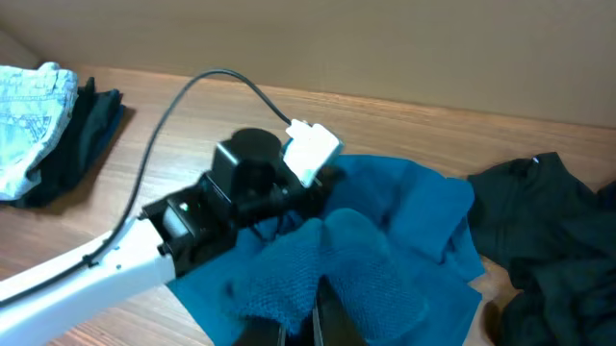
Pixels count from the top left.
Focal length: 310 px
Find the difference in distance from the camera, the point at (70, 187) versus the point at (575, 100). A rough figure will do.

around 18 cm

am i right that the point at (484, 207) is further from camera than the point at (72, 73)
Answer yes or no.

no

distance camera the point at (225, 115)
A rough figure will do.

around 62 cm

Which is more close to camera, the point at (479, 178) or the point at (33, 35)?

the point at (479, 178)

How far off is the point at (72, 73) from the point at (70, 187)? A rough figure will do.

around 23 cm

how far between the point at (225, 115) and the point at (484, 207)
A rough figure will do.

around 47 cm

